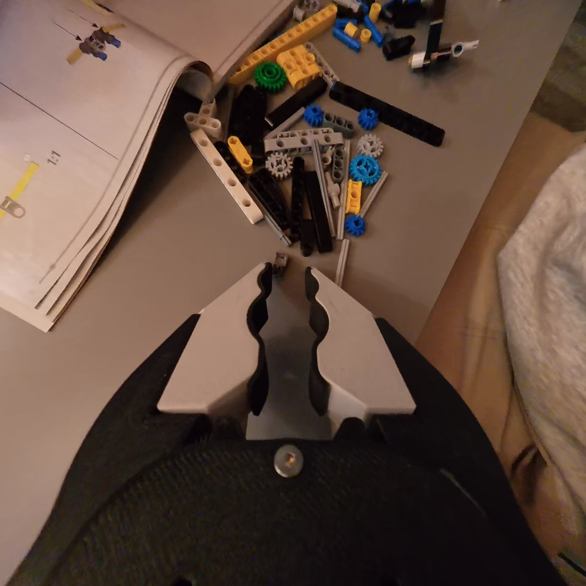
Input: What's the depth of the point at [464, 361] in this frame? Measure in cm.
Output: 17.0 centimetres
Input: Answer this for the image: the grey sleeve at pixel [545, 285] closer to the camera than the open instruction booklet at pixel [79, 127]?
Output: no
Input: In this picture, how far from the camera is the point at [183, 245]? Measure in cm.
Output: 15.1 centimetres
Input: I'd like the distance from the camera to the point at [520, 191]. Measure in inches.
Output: 7.3 inches
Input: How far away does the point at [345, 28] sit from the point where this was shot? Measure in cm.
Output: 18.0 centimetres
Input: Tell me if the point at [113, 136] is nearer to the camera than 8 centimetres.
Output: no
